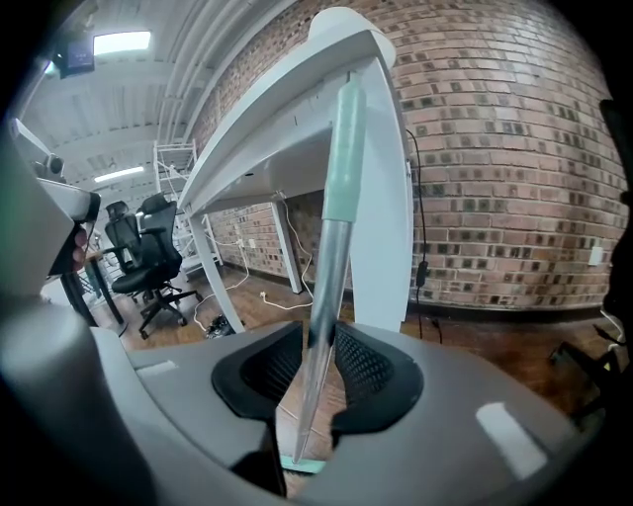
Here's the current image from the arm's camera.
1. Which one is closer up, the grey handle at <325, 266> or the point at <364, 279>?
grey handle at <325, 266>
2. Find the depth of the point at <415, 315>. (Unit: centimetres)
66.5
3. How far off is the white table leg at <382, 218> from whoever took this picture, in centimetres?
10.9
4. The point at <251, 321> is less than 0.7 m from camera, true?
no
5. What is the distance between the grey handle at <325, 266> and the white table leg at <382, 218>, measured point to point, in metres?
0.058
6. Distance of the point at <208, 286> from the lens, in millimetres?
1449
